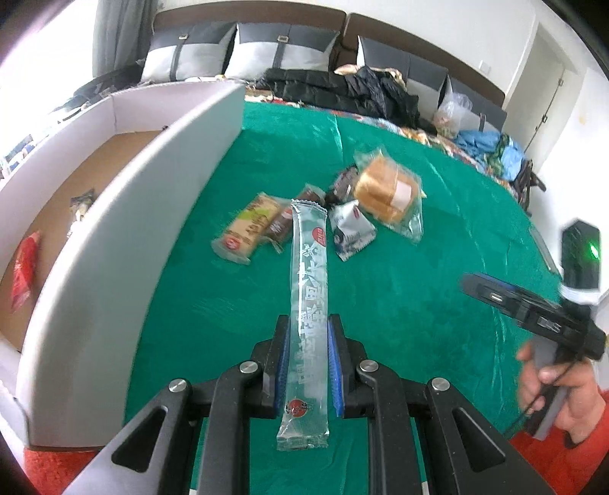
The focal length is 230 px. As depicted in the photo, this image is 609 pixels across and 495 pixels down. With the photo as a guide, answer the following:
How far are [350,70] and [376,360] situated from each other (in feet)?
4.123

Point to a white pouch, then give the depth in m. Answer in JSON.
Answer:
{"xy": [352, 228], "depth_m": 0.233}

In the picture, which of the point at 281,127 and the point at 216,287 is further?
the point at 281,127

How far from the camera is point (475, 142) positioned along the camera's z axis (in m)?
1.050

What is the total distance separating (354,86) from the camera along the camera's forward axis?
82.1 cm

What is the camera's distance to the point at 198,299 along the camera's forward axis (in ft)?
0.597

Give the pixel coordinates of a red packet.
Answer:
(25, 270)

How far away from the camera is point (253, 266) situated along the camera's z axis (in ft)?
0.698

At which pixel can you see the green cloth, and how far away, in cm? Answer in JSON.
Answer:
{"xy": [419, 266], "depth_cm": 25.7}

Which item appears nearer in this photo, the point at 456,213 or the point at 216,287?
the point at 216,287

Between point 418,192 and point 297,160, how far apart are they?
0.188 m

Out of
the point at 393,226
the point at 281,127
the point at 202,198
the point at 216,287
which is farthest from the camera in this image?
the point at 281,127

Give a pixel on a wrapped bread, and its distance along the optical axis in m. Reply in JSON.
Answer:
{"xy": [388, 190], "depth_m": 0.260}

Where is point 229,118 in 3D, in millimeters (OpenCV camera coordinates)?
(-117, -213, 288)

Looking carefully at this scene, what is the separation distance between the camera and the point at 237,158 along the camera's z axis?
0.318 metres

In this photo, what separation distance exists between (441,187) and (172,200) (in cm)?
46.7

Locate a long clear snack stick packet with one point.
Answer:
(307,281)

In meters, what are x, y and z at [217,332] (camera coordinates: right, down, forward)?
(-0.071, 0.056, 0.169)

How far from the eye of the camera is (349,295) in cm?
21.5

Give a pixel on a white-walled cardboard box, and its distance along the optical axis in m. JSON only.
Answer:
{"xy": [126, 213], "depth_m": 0.116}

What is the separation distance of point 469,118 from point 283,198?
146.3 cm

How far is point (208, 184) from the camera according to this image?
270mm

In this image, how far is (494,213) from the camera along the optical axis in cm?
42.6
